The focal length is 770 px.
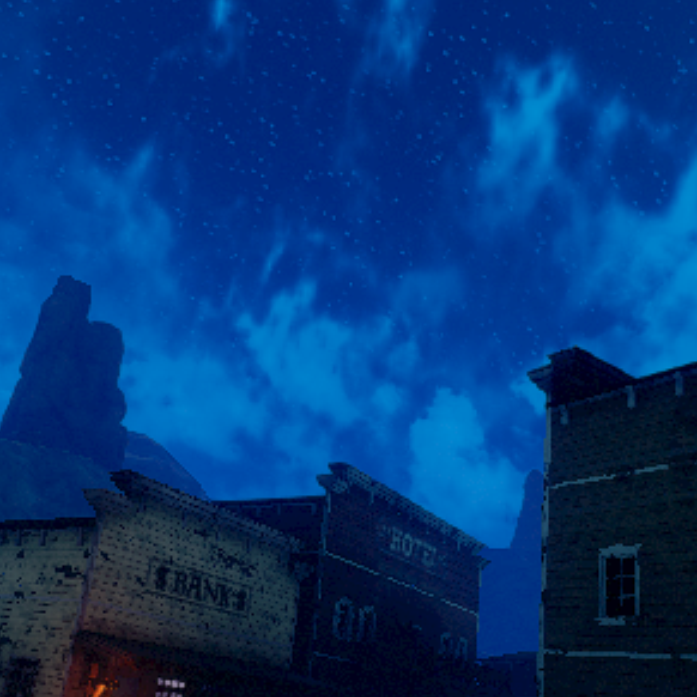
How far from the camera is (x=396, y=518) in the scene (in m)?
35.6

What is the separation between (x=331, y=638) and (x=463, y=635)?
1298cm

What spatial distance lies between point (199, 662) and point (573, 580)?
34.7 feet

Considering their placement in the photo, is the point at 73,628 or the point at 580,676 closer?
the point at 580,676

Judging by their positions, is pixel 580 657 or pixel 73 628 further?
pixel 73 628

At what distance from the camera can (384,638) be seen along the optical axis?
33038 mm

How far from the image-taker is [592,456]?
1862 centimetres

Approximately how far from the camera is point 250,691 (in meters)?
24.7

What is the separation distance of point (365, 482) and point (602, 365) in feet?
46.9

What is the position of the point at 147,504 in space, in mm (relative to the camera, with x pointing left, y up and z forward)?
(6114, -4807, 22294)

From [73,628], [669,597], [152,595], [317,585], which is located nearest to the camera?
[669,597]

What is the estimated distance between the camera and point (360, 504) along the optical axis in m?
33.1

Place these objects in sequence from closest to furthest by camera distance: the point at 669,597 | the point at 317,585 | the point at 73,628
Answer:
1. the point at 669,597
2. the point at 73,628
3. the point at 317,585

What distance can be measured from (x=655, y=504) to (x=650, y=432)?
167 cm

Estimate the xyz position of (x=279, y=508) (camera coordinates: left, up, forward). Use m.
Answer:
(3.00, -7.01, 31.91)

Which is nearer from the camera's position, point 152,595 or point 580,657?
point 580,657

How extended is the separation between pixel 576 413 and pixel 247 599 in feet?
42.5

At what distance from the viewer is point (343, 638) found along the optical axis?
30205 mm

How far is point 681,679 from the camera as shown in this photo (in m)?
14.9

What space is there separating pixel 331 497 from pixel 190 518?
8.66 m

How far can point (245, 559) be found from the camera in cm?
2573

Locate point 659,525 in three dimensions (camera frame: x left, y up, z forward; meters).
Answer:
(-6.55, -3.90, 16.62)

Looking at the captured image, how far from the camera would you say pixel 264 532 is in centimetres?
2639
